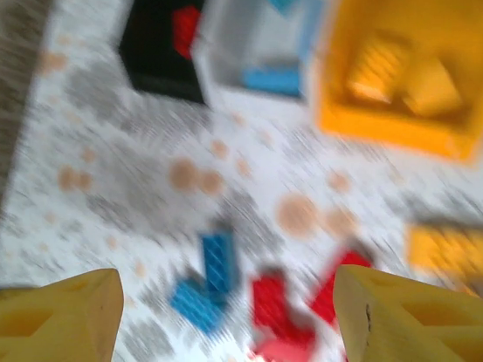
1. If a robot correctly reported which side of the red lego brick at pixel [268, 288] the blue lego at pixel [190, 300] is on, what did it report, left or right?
Left.
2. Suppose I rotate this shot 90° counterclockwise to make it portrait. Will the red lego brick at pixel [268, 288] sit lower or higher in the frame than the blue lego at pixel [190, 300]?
Higher.
